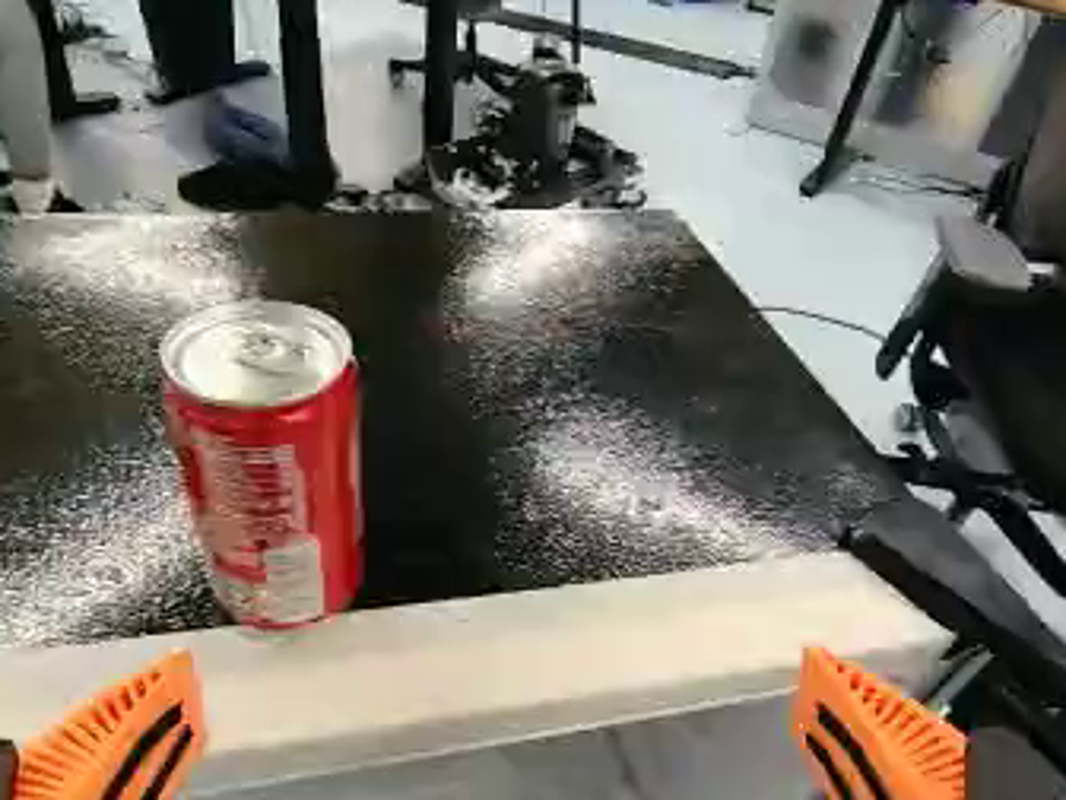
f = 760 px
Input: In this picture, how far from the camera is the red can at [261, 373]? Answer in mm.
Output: 213 mm
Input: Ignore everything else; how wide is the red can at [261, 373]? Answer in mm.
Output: 50 mm
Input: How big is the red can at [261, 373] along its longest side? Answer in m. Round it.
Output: 0.11 m
